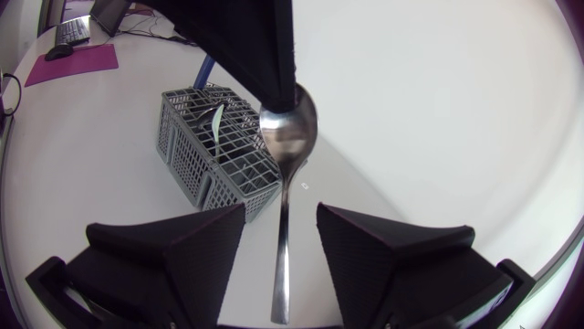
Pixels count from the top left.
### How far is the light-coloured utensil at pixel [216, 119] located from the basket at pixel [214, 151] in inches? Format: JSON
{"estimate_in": 1.6}

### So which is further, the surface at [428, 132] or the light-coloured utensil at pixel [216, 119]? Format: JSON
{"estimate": "surface at [428, 132]"}

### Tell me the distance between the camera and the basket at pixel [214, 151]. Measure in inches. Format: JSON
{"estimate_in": 9.8}

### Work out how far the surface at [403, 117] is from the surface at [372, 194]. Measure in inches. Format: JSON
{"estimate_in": 10.2}

